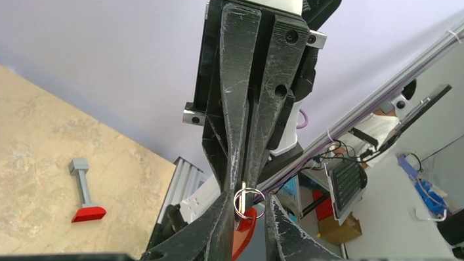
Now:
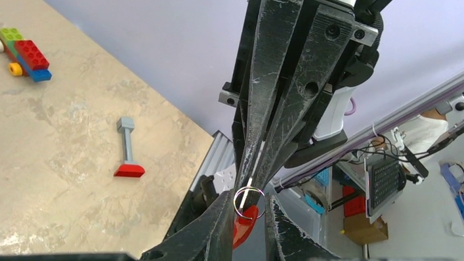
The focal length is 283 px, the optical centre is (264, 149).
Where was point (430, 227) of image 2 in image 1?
[397, 217]
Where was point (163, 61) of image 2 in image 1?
[112, 95]
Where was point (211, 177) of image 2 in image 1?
[177, 206]
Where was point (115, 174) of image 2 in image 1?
[73, 220]
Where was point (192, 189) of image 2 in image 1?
[160, 222]
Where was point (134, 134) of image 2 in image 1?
[89, 175]
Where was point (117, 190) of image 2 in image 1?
[77, 237]
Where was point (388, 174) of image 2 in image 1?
[349, 175]
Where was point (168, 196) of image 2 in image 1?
[134, 233]
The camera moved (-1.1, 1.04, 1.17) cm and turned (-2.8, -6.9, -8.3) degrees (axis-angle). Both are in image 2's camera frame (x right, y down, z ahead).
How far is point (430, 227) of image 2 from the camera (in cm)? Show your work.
In image 1: (397, 217)
Lens distortion: small
Without the rotation = (397, 217) rotated by (2.8, 6.9, 8.3) degrees = (428, 228)
Disparity in x = 428 - 430 = -2 px, too small to triangulate
Depth ≈ 251.1 cm
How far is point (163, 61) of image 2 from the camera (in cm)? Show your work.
In image 1: (112, 95)
Lens distortion: small
Without the rotation = (112, 95) rotated by (2.8, 6.9, 8.3) degrees = (162, 66)
Disparity in y = 66 - 61 = 5 px, too small to triangulate
Depth ≈ 85.7 cm
